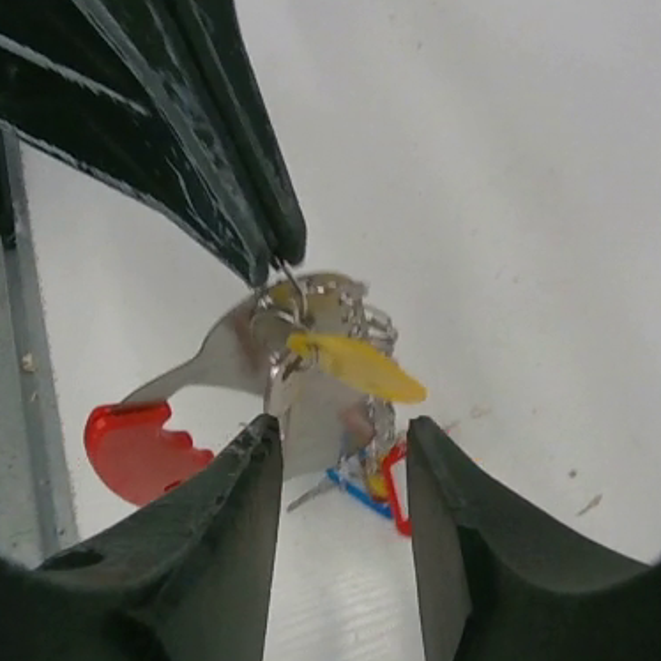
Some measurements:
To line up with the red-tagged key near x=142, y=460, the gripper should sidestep left.
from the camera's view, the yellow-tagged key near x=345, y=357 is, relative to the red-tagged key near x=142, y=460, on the right.
